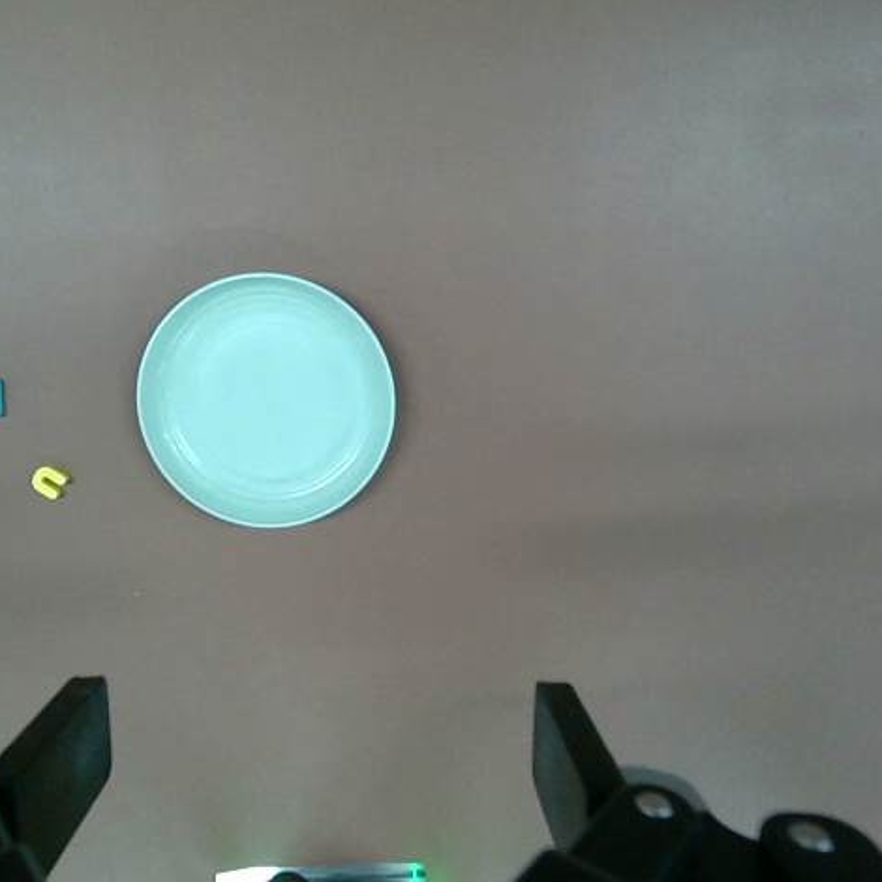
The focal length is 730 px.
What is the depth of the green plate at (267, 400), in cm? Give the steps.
True size ≈ 20.1 cm
Edge pixels: (136, 400), (396, 400)
Apparent size = 396 - 136 = 260 px
Depth = focal length * true size / apparent size = 730 * 20.1 / 260 = 56.4 cm
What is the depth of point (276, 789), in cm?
66.0
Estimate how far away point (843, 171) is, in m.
0.544
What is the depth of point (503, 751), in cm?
65.1
